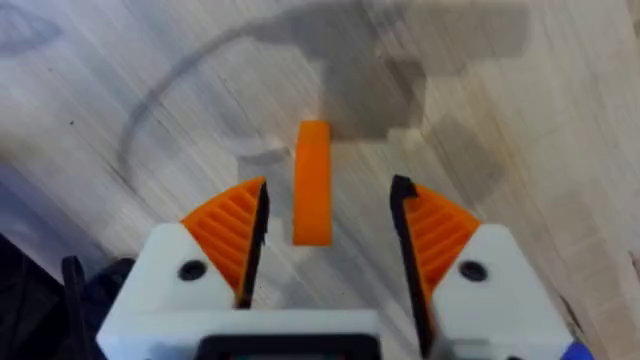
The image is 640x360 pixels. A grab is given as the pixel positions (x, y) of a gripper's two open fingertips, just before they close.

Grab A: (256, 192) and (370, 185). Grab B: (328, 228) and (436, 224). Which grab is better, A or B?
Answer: A

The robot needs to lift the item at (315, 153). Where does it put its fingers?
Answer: [[276, 184], [349, 182]]

